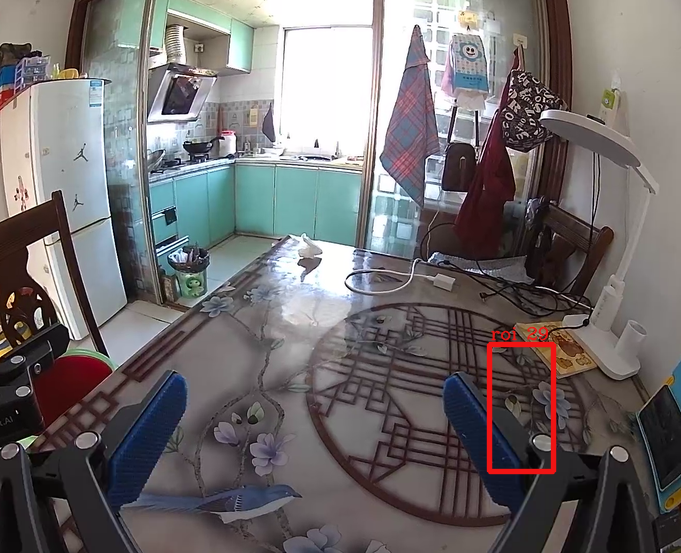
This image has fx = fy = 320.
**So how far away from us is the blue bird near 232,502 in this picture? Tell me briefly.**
Its depth is about 22.3 centimeters.

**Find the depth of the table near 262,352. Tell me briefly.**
Looks like 42.6 centimeters.

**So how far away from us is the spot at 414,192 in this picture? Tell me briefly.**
The depth is 113.5 centimeters.

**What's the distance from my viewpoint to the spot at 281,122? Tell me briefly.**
It's roughly 301.3 centimeters from the lens.

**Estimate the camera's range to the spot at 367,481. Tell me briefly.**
Its depth is about 26.3 centimeters.

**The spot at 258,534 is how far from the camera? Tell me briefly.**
Approximately 19.8 centimeters.

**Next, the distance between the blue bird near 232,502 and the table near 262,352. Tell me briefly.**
My estimate is 22.6 centimeters.

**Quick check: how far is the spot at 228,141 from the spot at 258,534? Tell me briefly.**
Around 321.2 centimeters, point to point.

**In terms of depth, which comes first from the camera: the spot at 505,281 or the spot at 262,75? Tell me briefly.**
The spot at 505,281 sits closer.

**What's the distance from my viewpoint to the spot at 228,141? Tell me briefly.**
It's roughly 280.8 centimeters from the lens.

